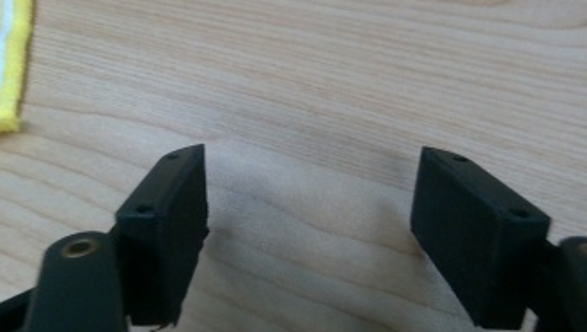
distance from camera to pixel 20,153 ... 12 cm
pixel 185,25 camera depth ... 15 cm
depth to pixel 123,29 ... 15 cm
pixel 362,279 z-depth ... 11 cm
